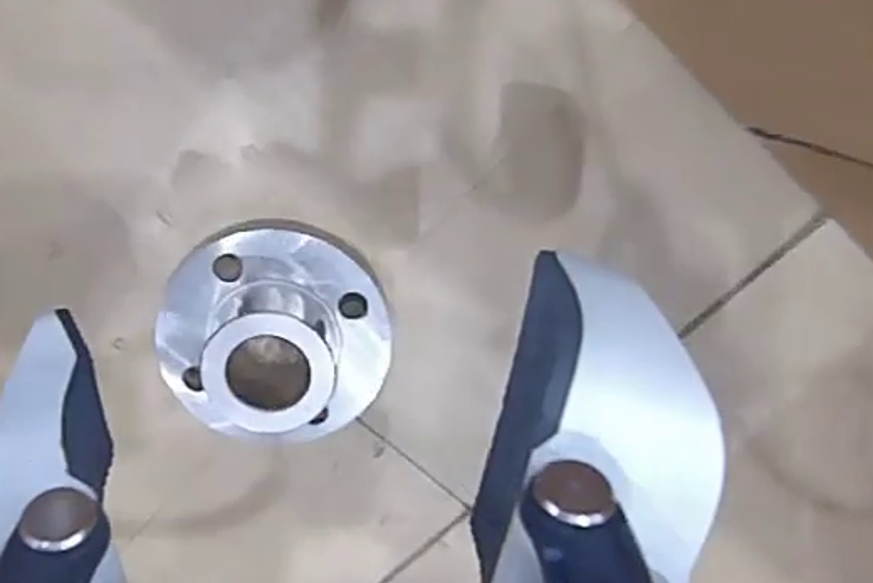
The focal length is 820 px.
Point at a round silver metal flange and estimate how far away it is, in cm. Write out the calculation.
Pixel: (274, 355)
Endpoints: (156, 330), (390, 330)
Apparent span = 390 − 156 = 234 px
Actual span ≈ 5.6 cm
Distance = focal length × actual span / apparent span = 820 × 5.6 / 234 = 19.6 cm
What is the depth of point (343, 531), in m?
0.227
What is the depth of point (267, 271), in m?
0.192
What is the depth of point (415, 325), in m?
0.205
